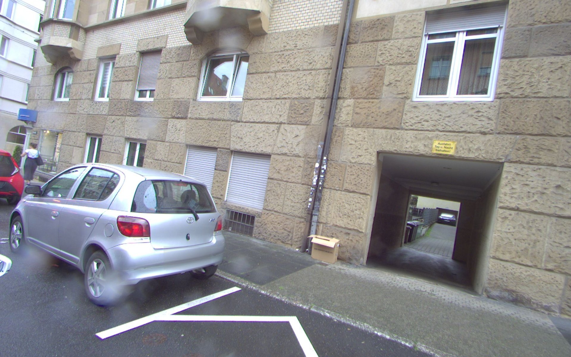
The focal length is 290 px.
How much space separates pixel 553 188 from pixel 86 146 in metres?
15.2

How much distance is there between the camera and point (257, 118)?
7.87 meters

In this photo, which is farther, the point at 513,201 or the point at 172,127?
the point at 172,127

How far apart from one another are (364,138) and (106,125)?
1043 centimetres

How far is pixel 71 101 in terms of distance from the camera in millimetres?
13387

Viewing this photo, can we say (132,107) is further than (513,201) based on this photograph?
Yes

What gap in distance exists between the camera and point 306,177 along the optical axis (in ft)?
22.9

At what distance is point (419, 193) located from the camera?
562 inches

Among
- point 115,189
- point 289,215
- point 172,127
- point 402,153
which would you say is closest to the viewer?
point 115,189

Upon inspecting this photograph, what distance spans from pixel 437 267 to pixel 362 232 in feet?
18.2

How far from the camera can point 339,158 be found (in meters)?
6.58

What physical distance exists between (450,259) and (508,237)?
911 cm

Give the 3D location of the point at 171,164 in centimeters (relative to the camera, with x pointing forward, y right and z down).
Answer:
(951, -374, -69)

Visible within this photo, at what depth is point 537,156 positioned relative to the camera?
4.84m

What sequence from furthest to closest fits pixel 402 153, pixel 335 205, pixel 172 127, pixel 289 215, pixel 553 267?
pixel 172 127 > pixel 289 215 > pixel 335 205 > pixel 402 153 > pixel 553 267

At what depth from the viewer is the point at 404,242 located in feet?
50.0

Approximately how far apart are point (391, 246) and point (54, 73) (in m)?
17.9

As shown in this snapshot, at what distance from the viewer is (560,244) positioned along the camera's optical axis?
462 centimetres

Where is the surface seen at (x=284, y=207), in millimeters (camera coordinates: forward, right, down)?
(7217, -47, 487)

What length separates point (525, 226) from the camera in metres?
4.87

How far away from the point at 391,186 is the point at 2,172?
11710 millimetres

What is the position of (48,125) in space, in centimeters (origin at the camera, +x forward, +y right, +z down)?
(1444, -1173, -287)

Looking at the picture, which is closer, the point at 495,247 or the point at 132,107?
the point at 495,247
